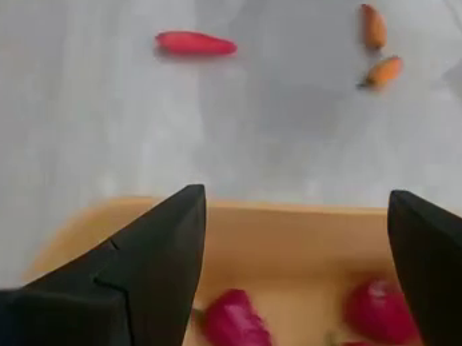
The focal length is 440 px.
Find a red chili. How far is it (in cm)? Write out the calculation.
Position in the image: (180, 42)
Endpoints: (158, 41), (235, 45)
Span in pixels = √((235 - 158)² + (45 - 41)²) = 77 px
Physical span ≈ 5.6 cm
Depth = focal length × physical span / span in pixels = 440 × 5.6 / 77 = 32.0 cm
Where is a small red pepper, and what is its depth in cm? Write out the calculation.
Position in the image: (237, 333)
Endpoints: (215, 345), (261, 317)
Span in pixels = √((261 - 215)² + (345 - 317)²) = 54 px
Physical span ≈ 2.4 cm
Depth = focal length × physical span / span in pixels = 440 × 2.4 / 54 = 19.6 cm
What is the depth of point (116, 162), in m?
0.248
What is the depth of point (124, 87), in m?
0.276
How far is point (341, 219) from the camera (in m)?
0.189
